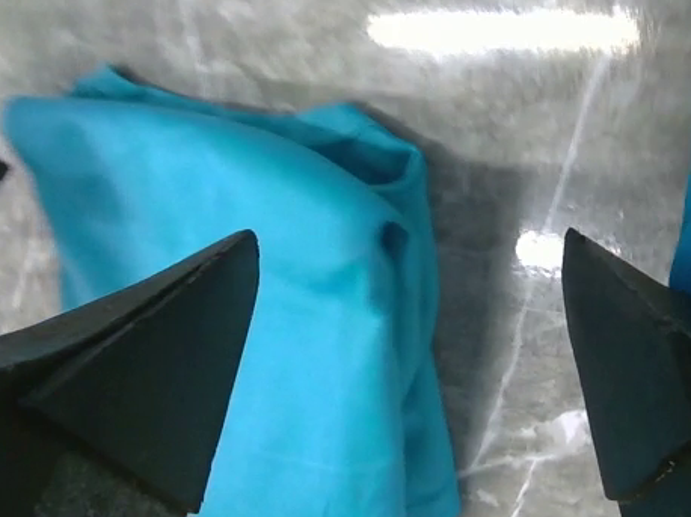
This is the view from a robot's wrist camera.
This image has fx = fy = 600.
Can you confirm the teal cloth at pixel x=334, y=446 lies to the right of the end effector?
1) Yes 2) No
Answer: 2) No
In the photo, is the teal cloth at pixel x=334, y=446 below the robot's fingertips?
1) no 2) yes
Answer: 2) yes
